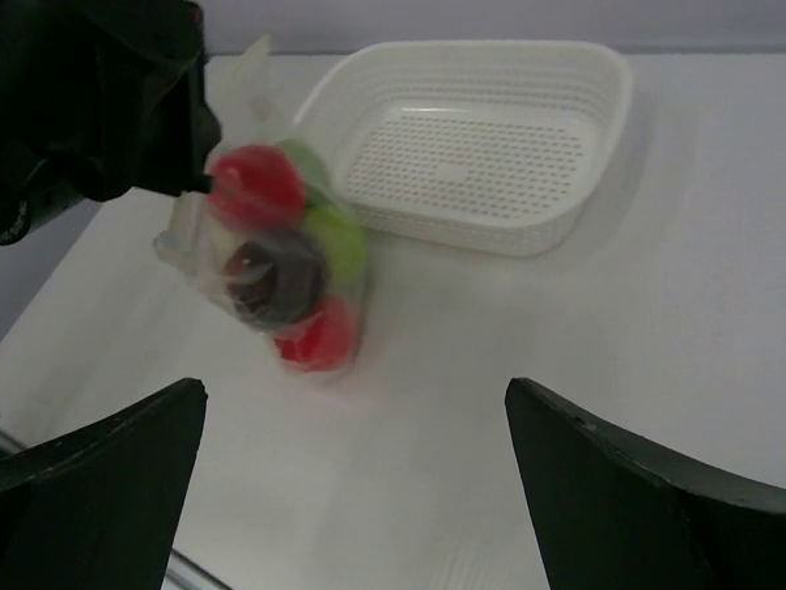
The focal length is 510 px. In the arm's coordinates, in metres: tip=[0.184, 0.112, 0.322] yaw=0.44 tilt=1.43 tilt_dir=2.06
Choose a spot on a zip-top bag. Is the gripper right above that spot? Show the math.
Zip-top bag: at (263, 281)
Spot straight below the gripper: (490, 542)
Gap right in the image ~ -0.124 m
Gap up in the image ~ 0.162 m
Image right, in the arm's axes = (cos(yaw), sin(yaw)) = (cos(0.44), sin(0.44)) = (0.905, 0.426)
Image up, in the arm's axes = (-sin(yaw), cos(yaw)) = (-0.426, 0.905)
Move = gap right * image right + gap up * image up = -0.124 * (0.905, 0.426) + 0.162 * (-0.426, 0.905) = (-0.181, 0.094) m
New position = tip + move = (0.184, 0.112) + (-0.181, 0.094) = (0.003, 0.206) m
Length of the move = sqrt((-0.181)**2 + 0.094**2) = 0.204 m
Lined up (within 0.02 m)? 0.204 >= 0.02, so no
